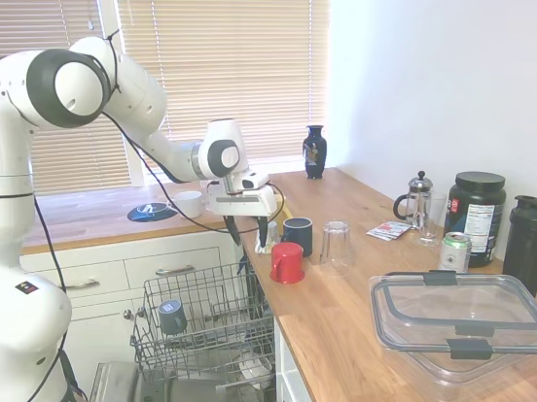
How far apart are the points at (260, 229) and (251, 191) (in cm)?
11.5
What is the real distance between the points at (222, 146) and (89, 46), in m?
0.338
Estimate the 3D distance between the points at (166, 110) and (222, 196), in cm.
35.5
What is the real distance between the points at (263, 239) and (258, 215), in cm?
7.3
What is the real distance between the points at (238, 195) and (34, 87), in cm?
56.6
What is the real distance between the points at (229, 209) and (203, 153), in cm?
21.9
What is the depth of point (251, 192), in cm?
95.4
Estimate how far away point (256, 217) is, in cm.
100.2
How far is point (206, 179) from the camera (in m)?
0.887
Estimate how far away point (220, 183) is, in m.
0.975
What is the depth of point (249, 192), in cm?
95.6
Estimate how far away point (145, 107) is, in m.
0.659
